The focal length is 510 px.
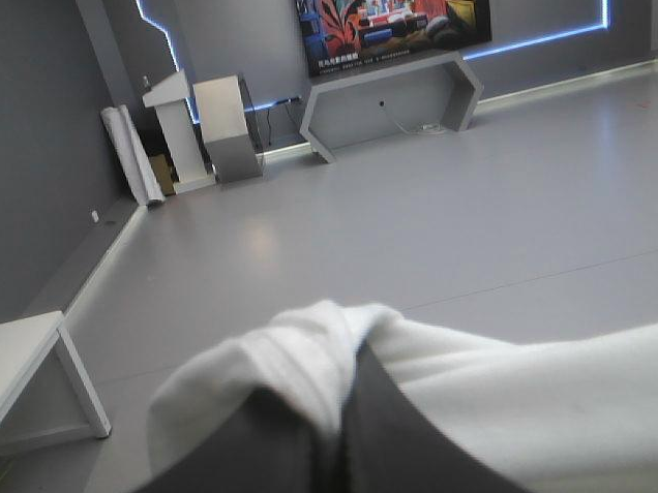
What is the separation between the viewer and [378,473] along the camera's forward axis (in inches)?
2.49

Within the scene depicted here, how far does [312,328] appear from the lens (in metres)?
0.110

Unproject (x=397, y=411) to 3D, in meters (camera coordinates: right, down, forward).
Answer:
(0.010, 0.025, 0.080)

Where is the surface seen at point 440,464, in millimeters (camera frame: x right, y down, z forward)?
(14, 27, 66)

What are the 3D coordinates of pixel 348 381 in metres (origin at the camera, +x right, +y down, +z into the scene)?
(0.003, 0.023, 0.089)

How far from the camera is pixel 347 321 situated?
0.373 feet

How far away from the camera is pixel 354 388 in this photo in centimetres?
8.8

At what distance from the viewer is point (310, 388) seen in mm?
88

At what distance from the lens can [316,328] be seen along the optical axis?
110mm

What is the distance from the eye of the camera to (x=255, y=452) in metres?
0.068

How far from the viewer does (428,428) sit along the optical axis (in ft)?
0.248

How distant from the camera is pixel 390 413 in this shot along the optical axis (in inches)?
3.11
